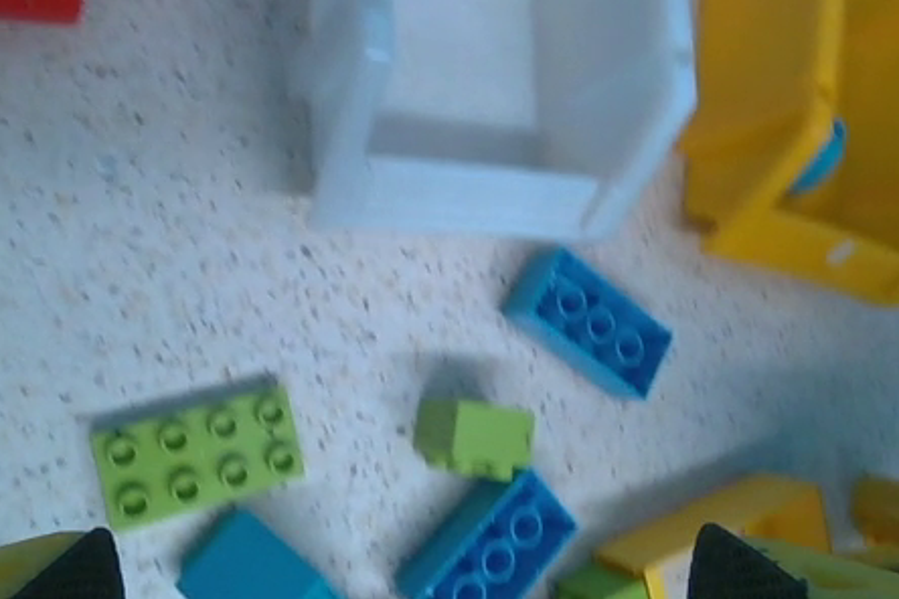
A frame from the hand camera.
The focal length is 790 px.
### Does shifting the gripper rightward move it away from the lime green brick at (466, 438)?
No

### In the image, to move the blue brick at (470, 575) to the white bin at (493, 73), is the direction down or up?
Up

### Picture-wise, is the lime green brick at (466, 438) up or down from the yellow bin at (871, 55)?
Down

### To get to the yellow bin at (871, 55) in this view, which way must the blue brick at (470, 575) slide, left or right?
Right

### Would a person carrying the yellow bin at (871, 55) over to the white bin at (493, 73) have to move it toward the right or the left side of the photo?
Left

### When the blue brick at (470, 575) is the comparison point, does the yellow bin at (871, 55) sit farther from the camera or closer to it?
Farther

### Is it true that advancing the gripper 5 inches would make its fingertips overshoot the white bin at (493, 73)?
No

